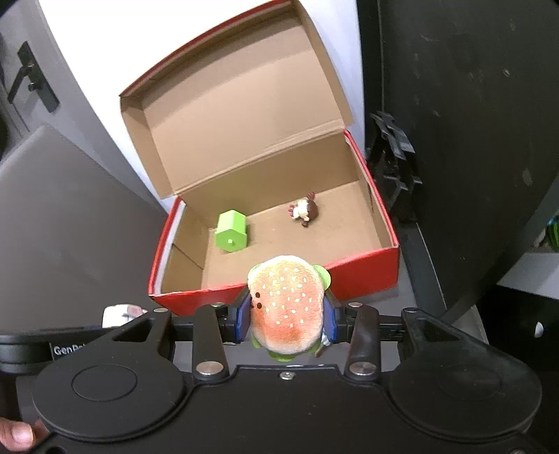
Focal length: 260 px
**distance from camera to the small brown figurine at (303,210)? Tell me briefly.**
0.407 m, roughly.

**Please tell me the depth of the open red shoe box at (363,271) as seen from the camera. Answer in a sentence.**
The camera is 0.263 m from the open red shoe box at (363,271).

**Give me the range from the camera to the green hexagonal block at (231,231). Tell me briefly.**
Somewhere near 0.417 m.

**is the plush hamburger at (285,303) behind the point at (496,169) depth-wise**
No

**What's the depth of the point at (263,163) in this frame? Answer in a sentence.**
It's about 0.401 m away.

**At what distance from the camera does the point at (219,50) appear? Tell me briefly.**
Roughly 0.330 m.

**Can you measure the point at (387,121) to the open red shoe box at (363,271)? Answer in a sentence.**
I get 0.181 m.

